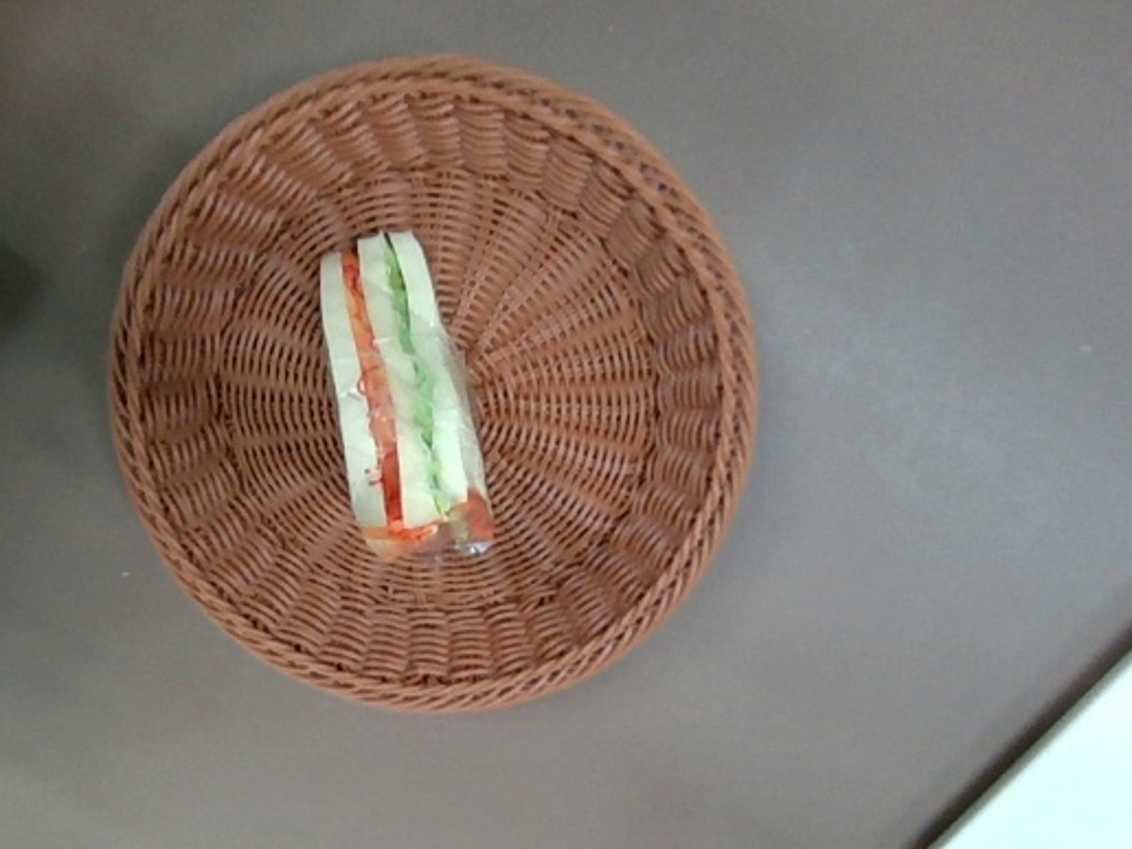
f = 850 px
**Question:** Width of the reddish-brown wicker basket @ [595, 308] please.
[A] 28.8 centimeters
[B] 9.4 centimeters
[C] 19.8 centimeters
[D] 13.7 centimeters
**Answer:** A

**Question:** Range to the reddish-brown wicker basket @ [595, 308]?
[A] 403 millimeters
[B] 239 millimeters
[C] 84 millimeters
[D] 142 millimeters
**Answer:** A

